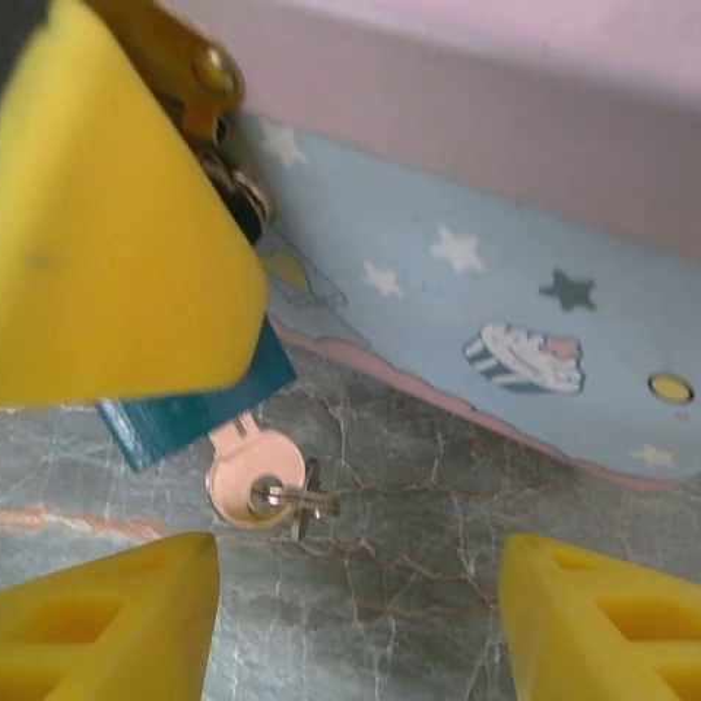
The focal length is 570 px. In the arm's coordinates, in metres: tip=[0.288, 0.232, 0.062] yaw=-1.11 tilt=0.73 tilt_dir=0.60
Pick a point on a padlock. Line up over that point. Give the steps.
Padlock: at (194, 406)
Spot straight below the gripper: (383, 542)
Error right in the image: about -0.016 m
Error up in the image: about 0.019 m
Image right, in the arm's axes = (cos(yaw), sin(yaw)) = (cos(-1.11), sin(-1.11)) = (0.445, -0.896)
Image up, in the arm's axes = (-sin(yaw), cos(yaw)) = (0.896, 0.445)
Move = error right * image right + error up * image up = -0.016 * (0.445, -0.896) + 0.019 * (0.896, 0.445) = (0.010, 0.023) m
Target = tip + move = (0.288, 0.232) + (0.010, 0.023) = (0.298, 0.255) m
Distance to move = sqrt(0.010^2 + 0.023^2) = 0.025 m
Lined up before moving (within 0.02 m)? 0.025 >= 0.02, so no
